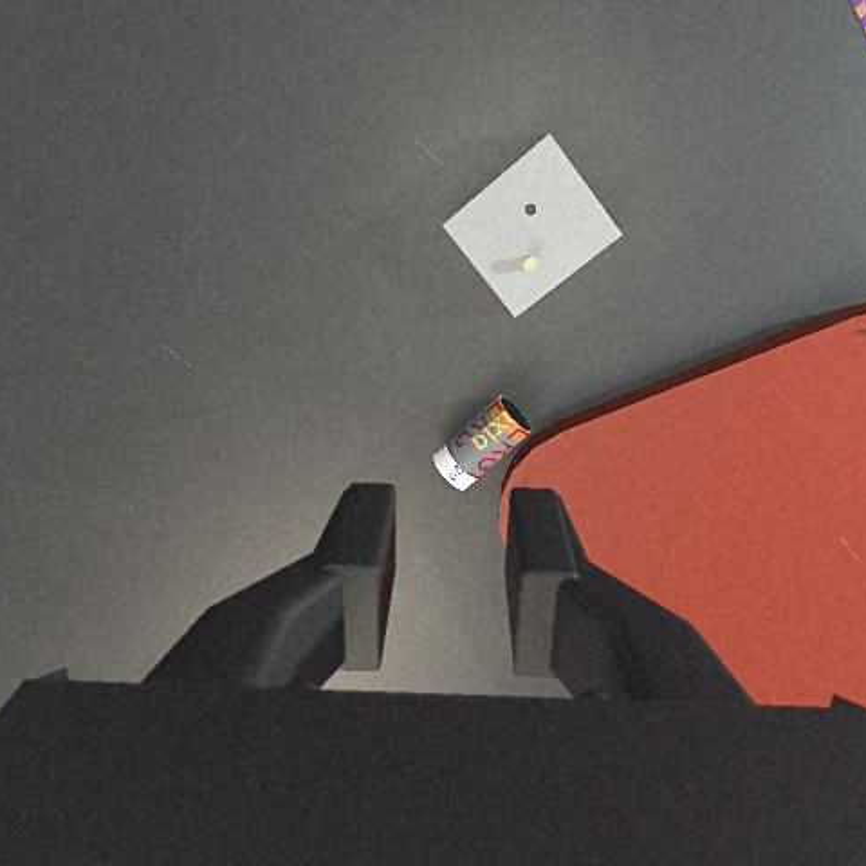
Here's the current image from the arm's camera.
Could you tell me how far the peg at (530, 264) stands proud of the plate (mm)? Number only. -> 6
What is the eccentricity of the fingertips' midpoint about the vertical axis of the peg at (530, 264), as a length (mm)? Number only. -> 34
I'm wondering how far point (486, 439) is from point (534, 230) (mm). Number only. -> 108
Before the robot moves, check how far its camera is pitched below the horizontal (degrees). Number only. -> 68
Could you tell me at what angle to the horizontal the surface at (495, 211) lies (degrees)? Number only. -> 0
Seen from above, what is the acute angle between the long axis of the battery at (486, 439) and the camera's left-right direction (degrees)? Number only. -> 45
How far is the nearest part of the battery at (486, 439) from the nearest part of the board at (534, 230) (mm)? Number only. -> 44
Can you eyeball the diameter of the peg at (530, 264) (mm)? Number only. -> 6
